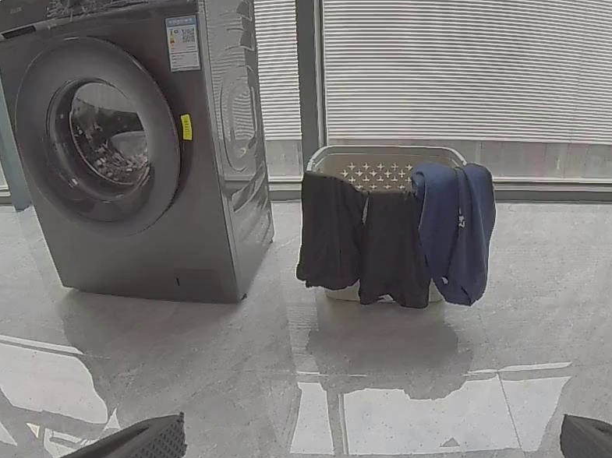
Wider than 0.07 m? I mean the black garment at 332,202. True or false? true
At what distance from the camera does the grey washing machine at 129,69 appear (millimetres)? 730 mm.
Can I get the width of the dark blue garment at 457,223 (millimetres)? It measures about 160 mm.
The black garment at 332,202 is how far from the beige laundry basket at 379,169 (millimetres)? Around 290 mm, point to point.
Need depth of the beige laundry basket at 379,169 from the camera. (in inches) The camera is 44.5 in from the beige laundry basket at 379,169.
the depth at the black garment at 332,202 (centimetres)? The camera is 88.4 cm from the black garment at 332,202.
